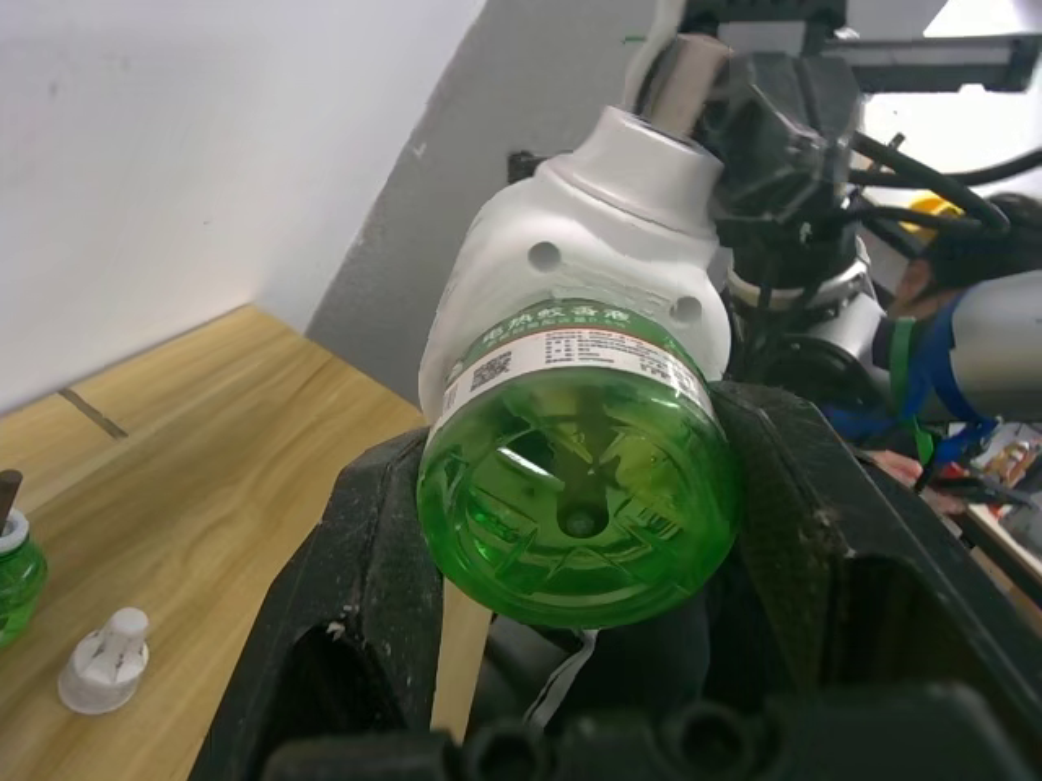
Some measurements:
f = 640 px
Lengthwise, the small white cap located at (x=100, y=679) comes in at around 0.04 metres.
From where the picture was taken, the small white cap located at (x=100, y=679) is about 0.23 metres away.
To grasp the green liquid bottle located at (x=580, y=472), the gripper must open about 0.04 metres.
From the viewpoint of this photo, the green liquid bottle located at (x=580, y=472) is 0.08 metres away.
